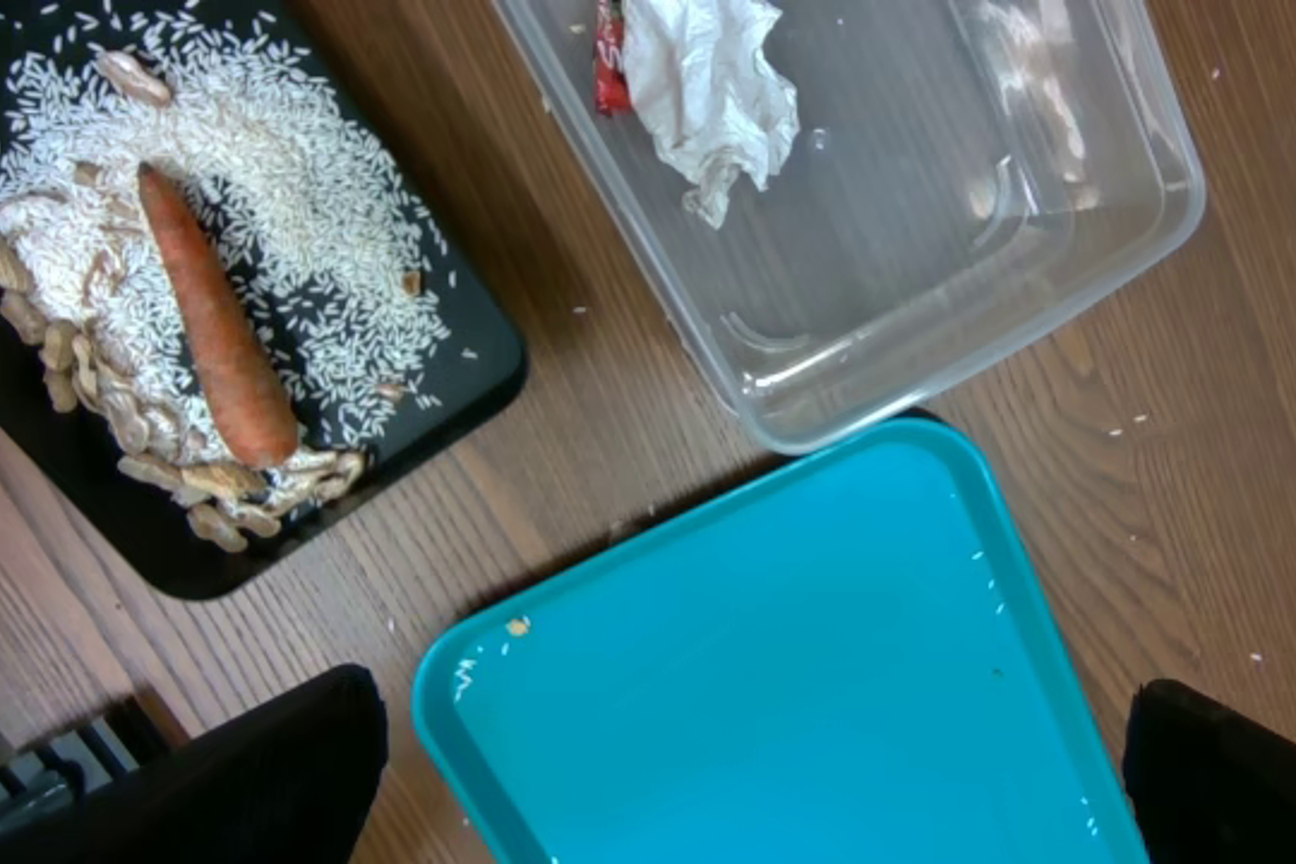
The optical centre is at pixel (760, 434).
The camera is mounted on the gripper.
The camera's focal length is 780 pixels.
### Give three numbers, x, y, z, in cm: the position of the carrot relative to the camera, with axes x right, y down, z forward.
(-20.9, -2.0, 31.1)

